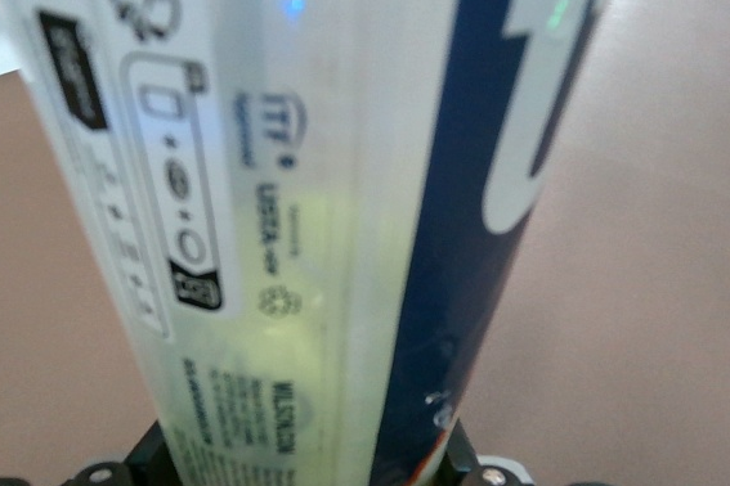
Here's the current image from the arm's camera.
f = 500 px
(1) From the tips of the fingers, how far is it to the can located at (x=300, y=127)?
Solution: 13.3 centimetres away.
